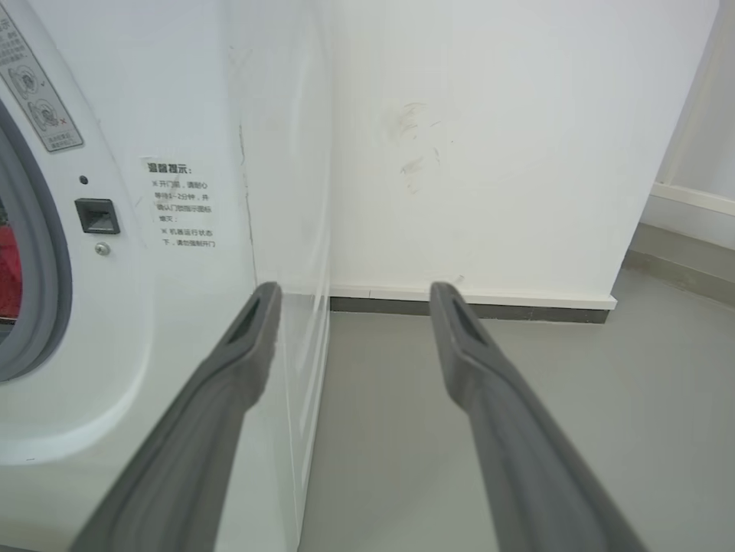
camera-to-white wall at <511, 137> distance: 75.0 centimetres
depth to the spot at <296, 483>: 42.4 centimetres
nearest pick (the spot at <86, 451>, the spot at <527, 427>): the spot at <527, 427>
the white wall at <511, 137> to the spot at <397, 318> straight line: 47.0 centimetres
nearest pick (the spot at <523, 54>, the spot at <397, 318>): the spot at <523, 54>
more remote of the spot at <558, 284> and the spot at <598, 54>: the spot at <558, 284>
